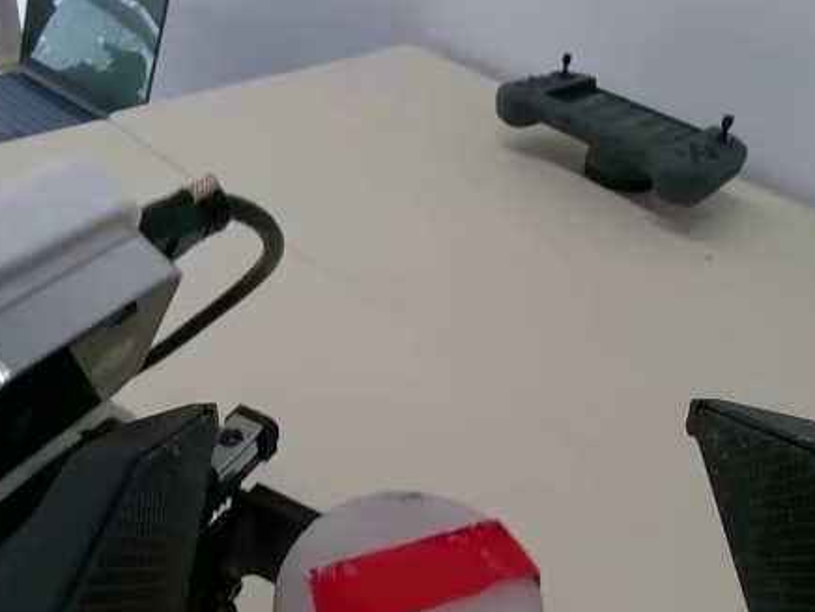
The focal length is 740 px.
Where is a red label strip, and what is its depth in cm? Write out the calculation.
Pixel: (380, 586)
Opposite edges: (314, 606), (521, 546)
Size in pixels = √((521 - 314)² + (606 - 546)²) = 216 px
True size ≈ 3.5 cm
Distance from the camera = focal length × true size / size in pixels = 740 × 3.5 / 216 = 12.0 cm
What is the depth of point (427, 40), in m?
0.839
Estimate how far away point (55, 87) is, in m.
1.001
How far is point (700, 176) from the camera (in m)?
0.527
